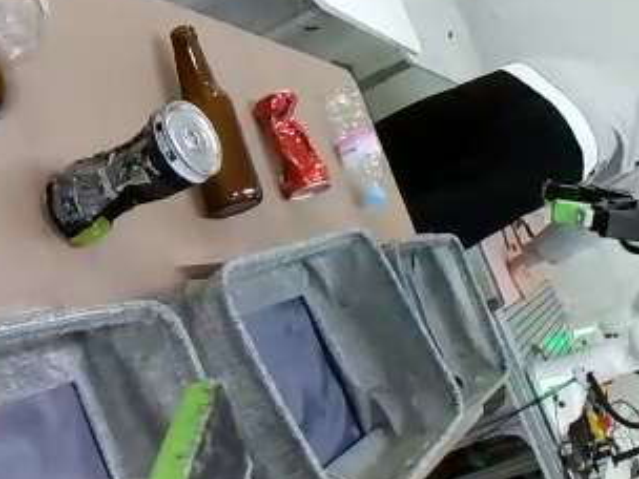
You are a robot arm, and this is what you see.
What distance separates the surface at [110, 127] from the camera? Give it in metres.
The surface at [110, 127] sits about 0.628 metres away.
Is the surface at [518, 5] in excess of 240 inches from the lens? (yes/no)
No
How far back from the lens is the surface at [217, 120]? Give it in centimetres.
Looks like 70.3 centimetres.
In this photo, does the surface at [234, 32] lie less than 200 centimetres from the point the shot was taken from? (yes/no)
Yes
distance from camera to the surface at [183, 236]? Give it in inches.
Approximately 26.2 inches.
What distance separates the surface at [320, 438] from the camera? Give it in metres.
0.720 metres, roughly.
